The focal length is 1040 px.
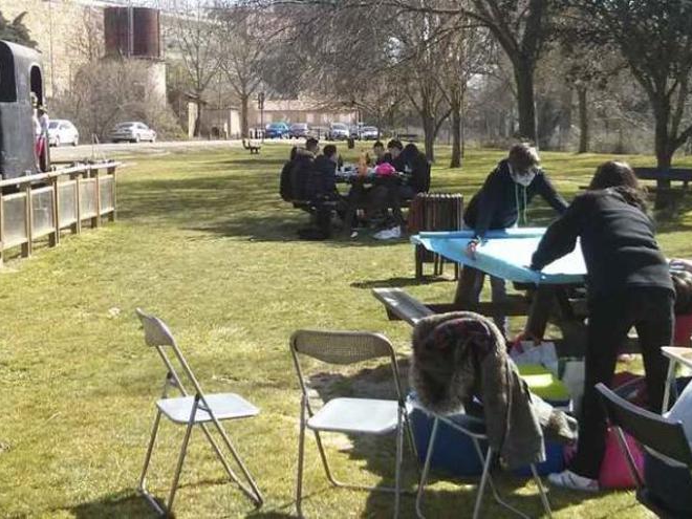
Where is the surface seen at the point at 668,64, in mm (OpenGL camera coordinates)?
(6111, 3697, -19583)

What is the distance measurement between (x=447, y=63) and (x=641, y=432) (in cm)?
2955

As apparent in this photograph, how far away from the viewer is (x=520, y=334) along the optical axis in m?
7.34

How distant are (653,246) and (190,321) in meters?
5.33

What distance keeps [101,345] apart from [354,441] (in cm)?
323

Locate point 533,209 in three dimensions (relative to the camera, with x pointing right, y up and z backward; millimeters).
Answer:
(3531, 949, -19521)

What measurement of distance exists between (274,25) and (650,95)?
26.1 feet

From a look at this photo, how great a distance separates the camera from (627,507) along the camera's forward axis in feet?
16.1

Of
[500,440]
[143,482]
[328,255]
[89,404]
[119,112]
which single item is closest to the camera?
[500,440]

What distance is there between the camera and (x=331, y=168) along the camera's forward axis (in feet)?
52.2

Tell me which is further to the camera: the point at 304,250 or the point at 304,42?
the point at 304,42

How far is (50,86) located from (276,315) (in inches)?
2444

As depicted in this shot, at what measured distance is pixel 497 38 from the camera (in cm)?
2323

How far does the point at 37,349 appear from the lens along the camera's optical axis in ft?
27.3

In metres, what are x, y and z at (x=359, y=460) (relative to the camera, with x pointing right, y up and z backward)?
(0.07, -1.09, -5.61)

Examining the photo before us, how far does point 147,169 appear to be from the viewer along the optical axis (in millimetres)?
35961

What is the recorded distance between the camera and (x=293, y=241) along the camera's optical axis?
15597mm

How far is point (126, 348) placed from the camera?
830 cm

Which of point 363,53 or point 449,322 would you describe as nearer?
point 449,322

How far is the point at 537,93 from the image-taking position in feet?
159

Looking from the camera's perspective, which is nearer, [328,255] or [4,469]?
[4,469]

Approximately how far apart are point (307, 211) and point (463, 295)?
894cm

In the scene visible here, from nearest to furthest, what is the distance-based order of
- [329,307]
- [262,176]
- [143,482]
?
[143,482]
[329,307]
[262,176]
